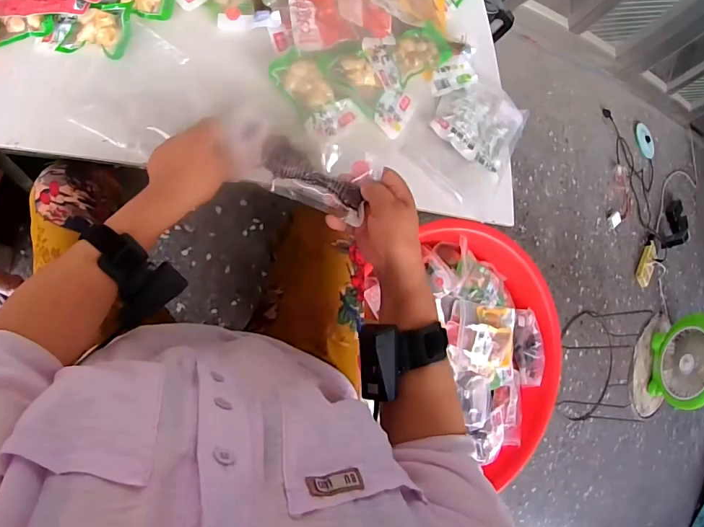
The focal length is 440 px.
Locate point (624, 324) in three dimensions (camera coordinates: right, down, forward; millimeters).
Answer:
(1061, 252, 1439)

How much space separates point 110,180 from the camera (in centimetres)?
47.7

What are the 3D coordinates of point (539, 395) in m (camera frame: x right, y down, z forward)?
(0.473, 0.321, 0.978)

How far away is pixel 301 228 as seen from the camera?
523 mm

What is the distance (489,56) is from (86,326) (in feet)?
2.121

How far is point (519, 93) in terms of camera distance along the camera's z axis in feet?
4.369

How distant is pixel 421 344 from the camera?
1.318ft

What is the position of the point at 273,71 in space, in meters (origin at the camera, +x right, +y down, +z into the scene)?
(-0.082, -0.219, 0.466)

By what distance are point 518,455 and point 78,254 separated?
1038 millimetres

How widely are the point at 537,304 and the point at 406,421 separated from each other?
0.706m

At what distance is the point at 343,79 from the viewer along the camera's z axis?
49.6cm

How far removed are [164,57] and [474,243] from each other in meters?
0.746

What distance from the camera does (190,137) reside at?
1.266ft

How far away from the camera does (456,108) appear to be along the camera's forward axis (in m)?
0.555

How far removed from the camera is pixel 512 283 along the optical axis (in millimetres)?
999

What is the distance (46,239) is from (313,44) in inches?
14.94

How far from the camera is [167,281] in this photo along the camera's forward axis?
1.193 feet

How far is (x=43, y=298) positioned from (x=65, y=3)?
1.218 feet
